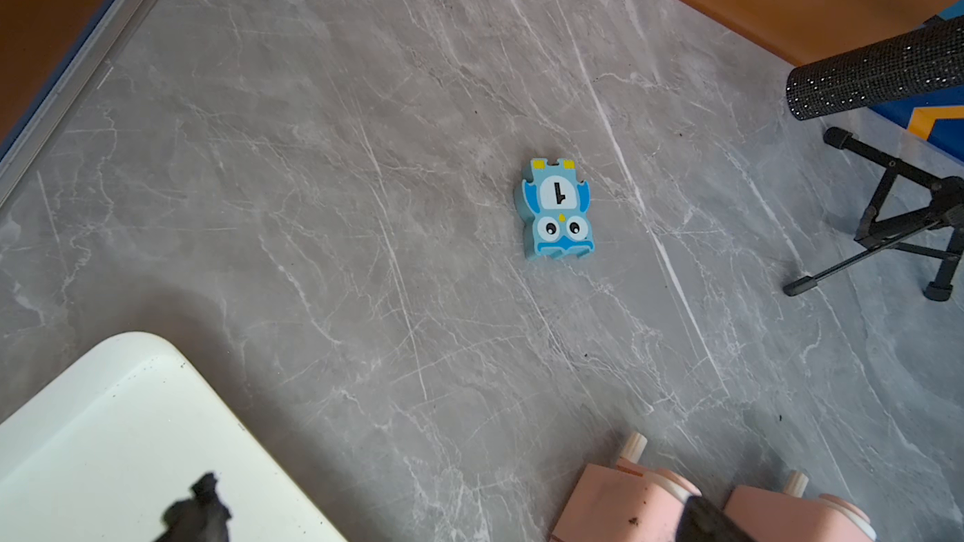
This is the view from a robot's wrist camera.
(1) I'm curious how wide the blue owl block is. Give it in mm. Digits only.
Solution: 54
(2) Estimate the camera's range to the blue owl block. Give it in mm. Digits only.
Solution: 342
